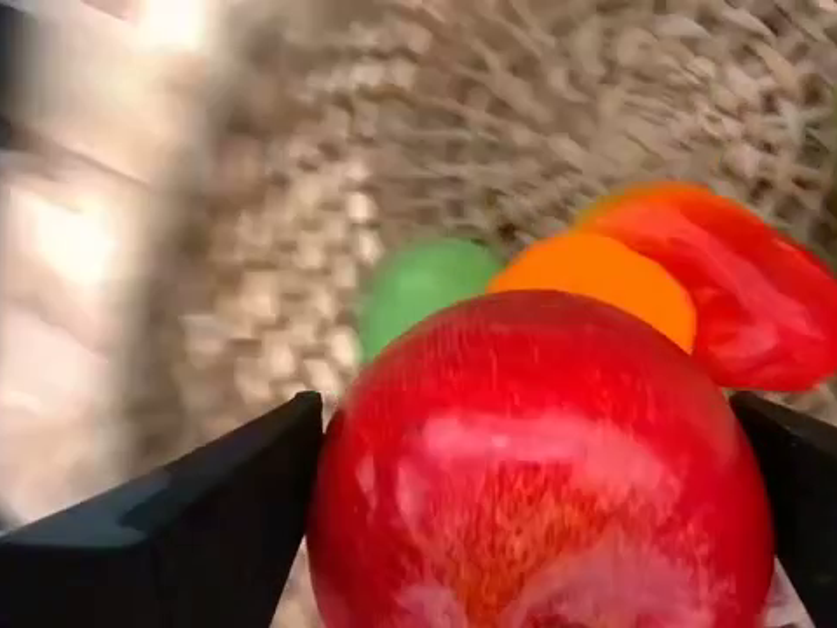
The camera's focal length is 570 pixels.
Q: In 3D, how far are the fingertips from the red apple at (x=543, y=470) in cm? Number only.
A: 4
